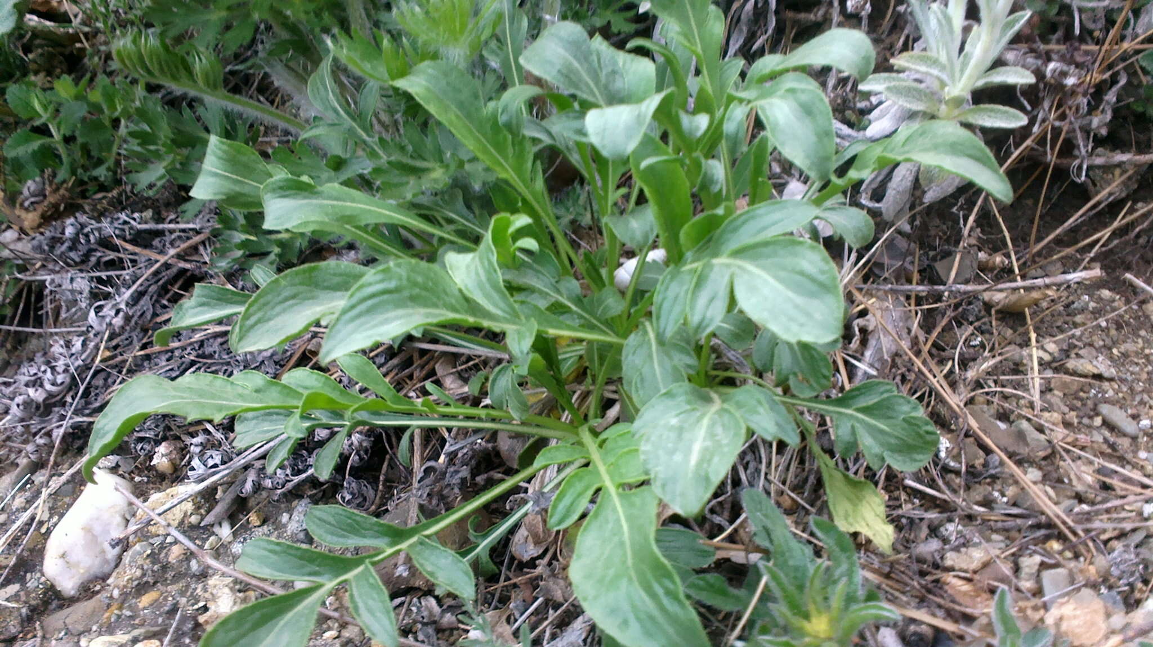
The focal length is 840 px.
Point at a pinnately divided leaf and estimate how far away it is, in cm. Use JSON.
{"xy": [181, 404], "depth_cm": 32.6}
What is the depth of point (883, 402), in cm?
32.3
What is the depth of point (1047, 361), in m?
0.391
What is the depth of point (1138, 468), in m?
0.343
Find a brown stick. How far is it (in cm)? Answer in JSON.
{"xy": [992, 286], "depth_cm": 38.8}
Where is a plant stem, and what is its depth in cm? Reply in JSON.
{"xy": [458, 424], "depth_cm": 37.5}
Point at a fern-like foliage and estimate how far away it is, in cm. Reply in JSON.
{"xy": [190, 76], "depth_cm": 46.3}
